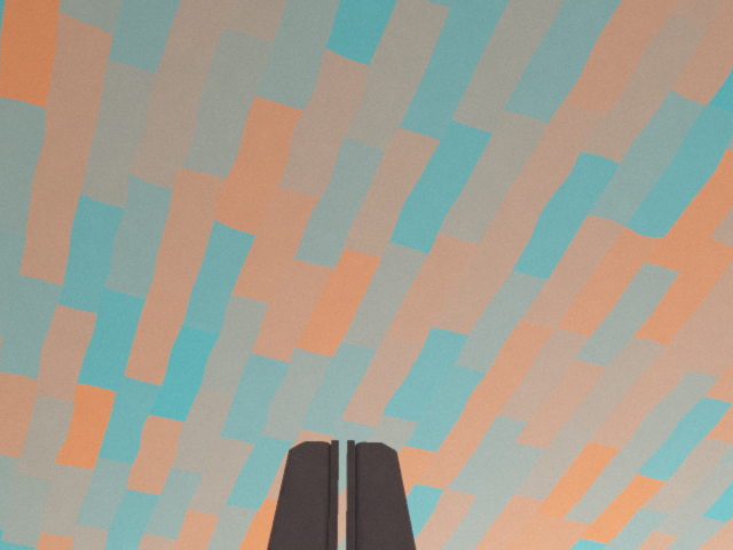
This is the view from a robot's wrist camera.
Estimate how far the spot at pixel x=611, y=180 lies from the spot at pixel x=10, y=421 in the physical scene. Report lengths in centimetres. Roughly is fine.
21
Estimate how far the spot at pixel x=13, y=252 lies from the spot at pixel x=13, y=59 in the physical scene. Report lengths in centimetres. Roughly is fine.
6
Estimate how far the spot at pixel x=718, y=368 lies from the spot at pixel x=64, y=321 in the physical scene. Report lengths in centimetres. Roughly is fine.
22
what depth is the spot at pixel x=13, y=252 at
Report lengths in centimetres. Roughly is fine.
26
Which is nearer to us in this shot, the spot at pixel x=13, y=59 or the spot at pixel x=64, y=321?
spot at pixel x=13, y=59
